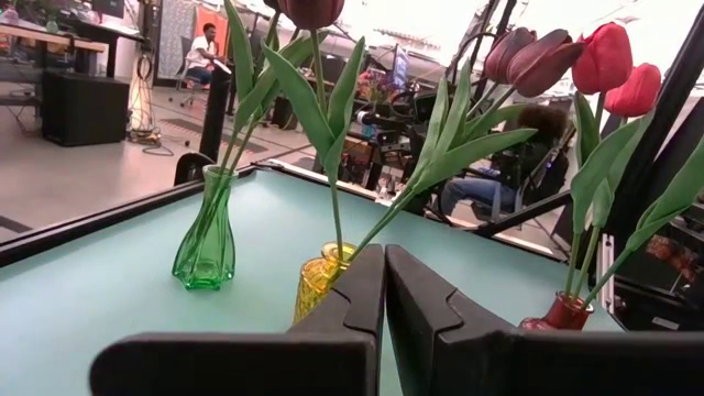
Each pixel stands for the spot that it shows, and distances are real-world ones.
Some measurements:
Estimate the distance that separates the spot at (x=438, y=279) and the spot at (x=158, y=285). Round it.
38 centimeters.
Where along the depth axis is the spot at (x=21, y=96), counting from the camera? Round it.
292 centimeters.
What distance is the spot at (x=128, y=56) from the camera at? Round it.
397 centimeters.
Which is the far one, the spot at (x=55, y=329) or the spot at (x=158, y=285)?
The spot at (x=158, y=285).
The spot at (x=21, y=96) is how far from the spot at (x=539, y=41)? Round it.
401 centimeters.
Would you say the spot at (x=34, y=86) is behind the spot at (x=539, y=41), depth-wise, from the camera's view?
Yes.
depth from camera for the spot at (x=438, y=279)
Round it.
8 centimeters.
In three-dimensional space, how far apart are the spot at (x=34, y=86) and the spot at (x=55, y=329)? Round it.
375 centimeters.
